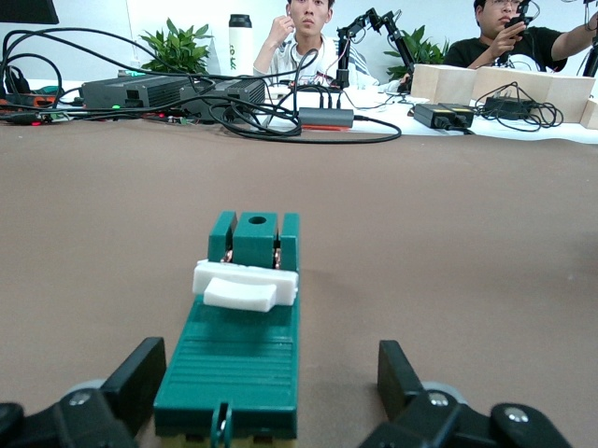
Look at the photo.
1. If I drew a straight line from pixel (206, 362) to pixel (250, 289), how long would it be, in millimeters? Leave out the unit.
29
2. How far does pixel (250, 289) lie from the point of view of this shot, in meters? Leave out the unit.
0.132
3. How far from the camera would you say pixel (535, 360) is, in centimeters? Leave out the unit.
16.6
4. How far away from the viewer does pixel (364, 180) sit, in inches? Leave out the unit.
15.0
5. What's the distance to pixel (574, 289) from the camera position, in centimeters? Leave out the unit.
21.7
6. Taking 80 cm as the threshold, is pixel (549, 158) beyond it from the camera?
no
